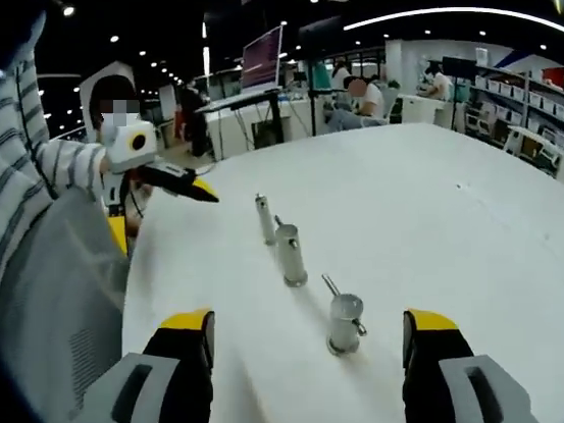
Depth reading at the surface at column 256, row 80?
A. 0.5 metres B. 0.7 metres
B.
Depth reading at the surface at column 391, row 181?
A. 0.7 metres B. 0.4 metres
B.
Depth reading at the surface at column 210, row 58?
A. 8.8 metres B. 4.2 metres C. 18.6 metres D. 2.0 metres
B.
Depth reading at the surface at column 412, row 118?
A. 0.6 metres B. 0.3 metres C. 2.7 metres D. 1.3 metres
C.
